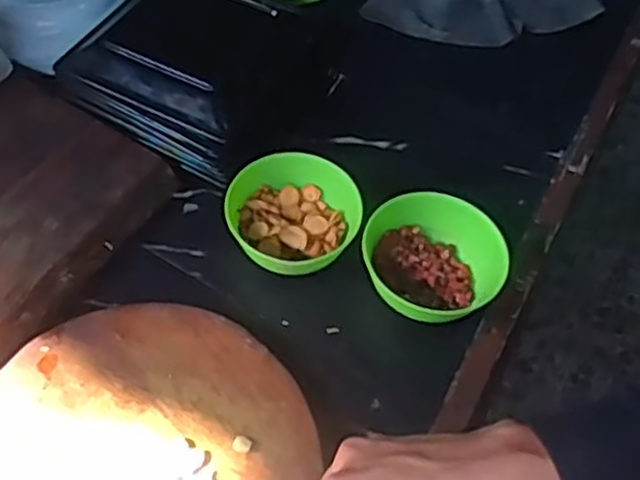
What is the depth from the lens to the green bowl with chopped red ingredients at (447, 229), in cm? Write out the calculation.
Edge pixels: (362, 257), (510, 257)
True span across the view ~ 12.0 cm
Apparent span = 510 - 362 = 148 px
Focal length ~ 720 px
Distance from the camera = focal length * true span / apparent span = 720 * 12.0 / 148 = 58.4 cm
